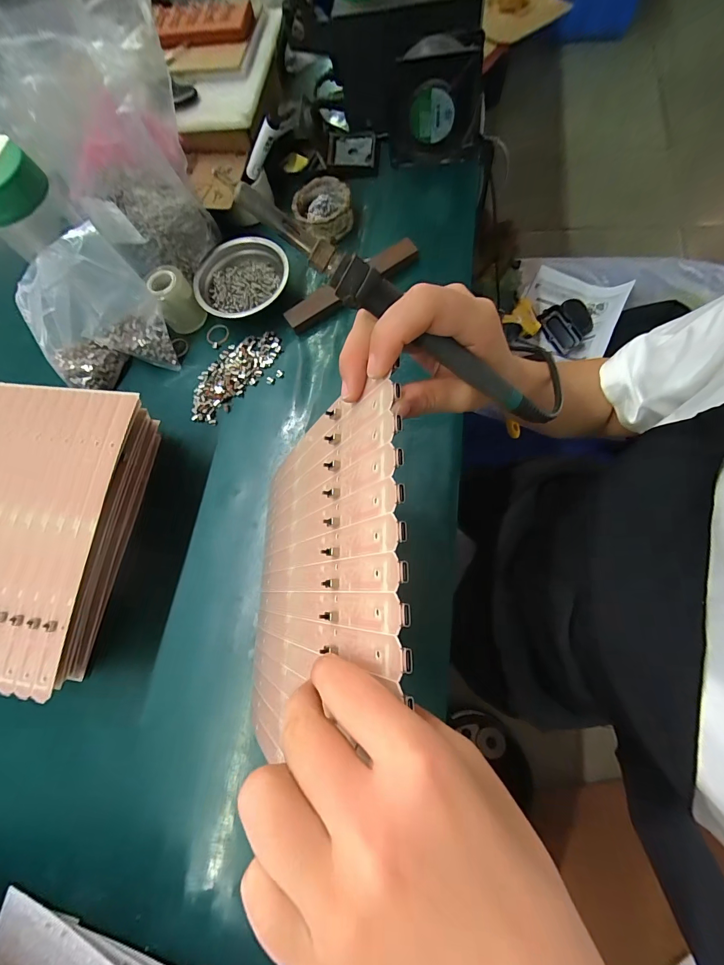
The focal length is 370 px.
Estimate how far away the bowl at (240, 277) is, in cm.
50.5
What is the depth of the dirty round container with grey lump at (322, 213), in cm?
53.3
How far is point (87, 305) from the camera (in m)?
0.402
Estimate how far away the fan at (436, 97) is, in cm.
48.6
